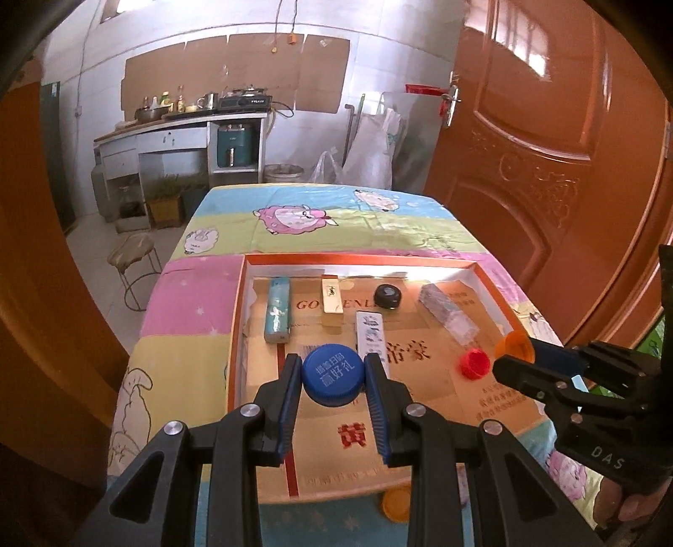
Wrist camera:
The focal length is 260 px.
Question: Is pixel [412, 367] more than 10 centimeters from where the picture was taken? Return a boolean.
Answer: true

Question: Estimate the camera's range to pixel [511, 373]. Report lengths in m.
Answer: about 0.123 meters

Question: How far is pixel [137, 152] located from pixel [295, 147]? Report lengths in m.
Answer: about 1.150 meters

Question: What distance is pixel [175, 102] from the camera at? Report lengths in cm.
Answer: about 122.9 centimeters

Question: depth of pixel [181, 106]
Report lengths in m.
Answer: about 1.262 meters

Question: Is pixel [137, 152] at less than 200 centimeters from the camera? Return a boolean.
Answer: true

